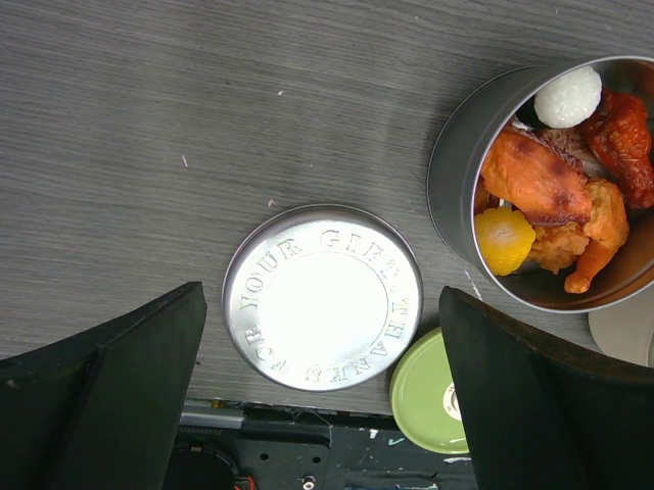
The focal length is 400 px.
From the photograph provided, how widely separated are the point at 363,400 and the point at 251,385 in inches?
3.35

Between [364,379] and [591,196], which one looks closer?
[591,196]

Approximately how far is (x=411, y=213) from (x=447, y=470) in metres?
0.228

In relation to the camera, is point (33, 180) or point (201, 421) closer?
point (33, 180)

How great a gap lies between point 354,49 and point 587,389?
0.212m

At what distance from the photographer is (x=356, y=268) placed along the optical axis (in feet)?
0.832

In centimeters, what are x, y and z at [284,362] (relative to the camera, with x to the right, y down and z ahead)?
(-2.9, 7.9, 27.0)

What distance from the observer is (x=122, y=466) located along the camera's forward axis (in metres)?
0.089

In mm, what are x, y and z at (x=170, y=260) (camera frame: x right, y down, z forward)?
(-100, 9, 254)

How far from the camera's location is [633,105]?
0.219m

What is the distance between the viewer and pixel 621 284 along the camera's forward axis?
22.9 centimetres

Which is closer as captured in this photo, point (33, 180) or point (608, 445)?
point (608, 445)

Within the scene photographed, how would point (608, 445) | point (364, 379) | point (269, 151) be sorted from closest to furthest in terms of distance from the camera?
1. point (608, 445)
2. point (269, 151)
3. point (364, 379)

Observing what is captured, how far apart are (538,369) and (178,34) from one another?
0.230m

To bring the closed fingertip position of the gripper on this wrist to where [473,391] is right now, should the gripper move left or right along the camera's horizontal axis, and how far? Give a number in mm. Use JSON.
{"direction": "right", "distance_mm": 45}

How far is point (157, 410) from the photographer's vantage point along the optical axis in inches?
4.21

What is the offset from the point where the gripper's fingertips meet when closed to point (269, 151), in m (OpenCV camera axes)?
(-0.032, -0.074, 0.090)

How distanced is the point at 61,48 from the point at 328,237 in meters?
0.178

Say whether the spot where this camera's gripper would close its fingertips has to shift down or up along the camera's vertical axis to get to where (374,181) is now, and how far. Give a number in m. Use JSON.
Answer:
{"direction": "up", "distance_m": 0.058}

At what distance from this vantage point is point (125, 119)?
0.226m

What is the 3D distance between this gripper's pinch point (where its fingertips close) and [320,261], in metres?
0.101

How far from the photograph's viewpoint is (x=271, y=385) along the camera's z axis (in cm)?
29.1

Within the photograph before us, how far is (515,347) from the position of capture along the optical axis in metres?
0.091

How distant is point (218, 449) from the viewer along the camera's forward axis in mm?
291

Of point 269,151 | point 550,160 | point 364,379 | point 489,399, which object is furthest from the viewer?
point 364,379

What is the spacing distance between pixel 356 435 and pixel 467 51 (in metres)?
0.282

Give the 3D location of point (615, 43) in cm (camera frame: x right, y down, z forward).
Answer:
(17.5, -12.4, 24.0)
